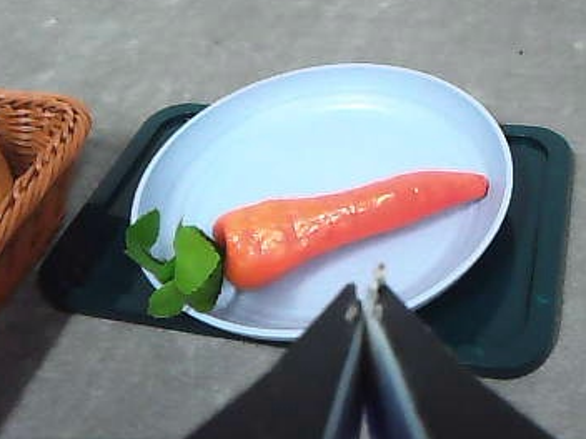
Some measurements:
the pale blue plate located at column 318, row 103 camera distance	45.7 cm
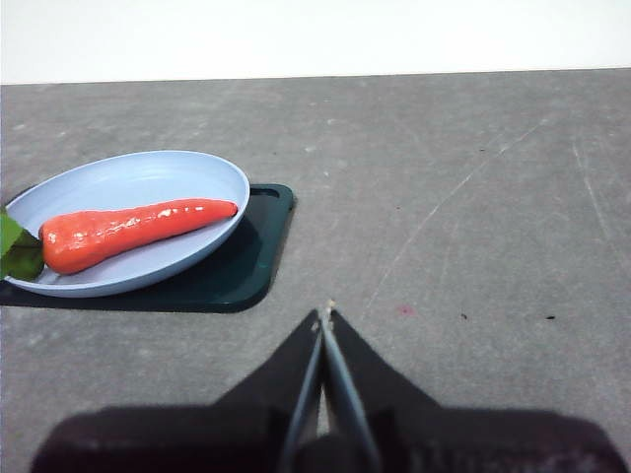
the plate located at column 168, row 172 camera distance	43.3 cm
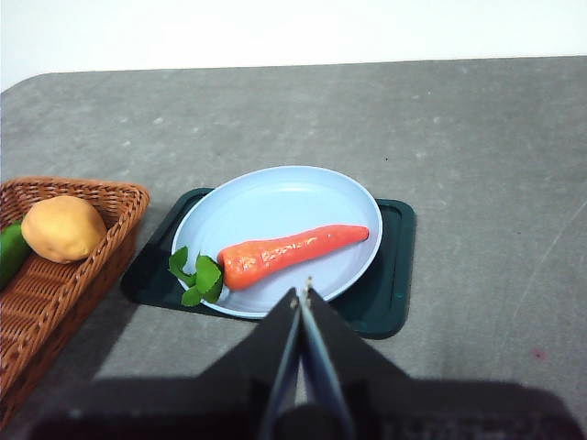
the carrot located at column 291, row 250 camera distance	36.4 cm
